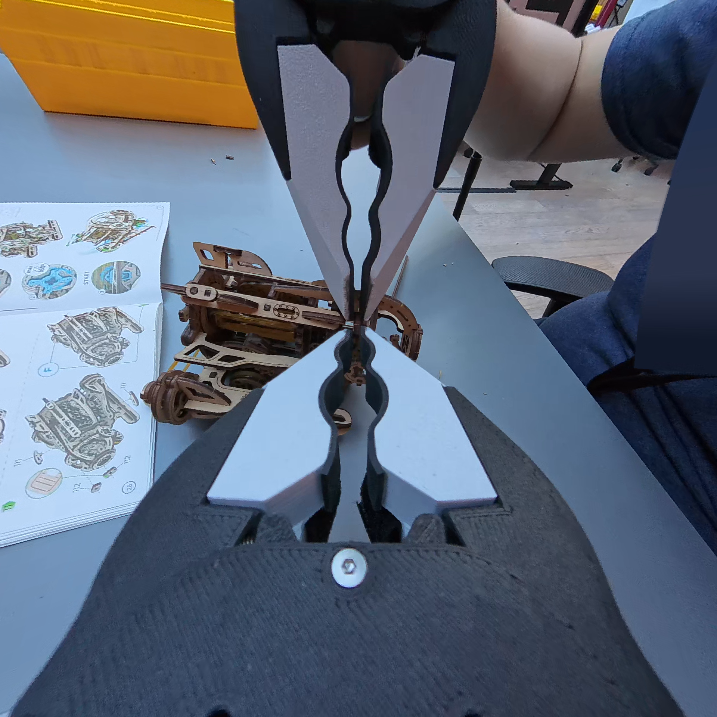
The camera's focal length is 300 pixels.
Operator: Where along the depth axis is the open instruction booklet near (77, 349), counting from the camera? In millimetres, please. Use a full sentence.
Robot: The distance from the camera to the open instruction booklet near (77, 349) is 199 mm.
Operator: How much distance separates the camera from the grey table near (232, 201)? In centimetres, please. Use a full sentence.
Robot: The camera is separated from the grey table near (232, 201) by 33.9 cm.
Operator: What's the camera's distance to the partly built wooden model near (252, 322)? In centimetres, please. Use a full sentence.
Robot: Measured from the camera, the partly built wooden model near (252, 322) is 17.1 cm away.
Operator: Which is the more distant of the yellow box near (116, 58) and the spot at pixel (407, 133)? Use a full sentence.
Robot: In this photo, of the yellow box near (116, 58) and the spot at pixel (407, 133), the more distant one is the yellow box near (116, 58).
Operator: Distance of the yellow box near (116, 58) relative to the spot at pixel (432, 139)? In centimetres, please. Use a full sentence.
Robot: distance from the spot at pixel (432, 139) to the yellow box near (116, 58) is roughly 48.3 cm
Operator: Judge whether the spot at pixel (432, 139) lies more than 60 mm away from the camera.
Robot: Yep.
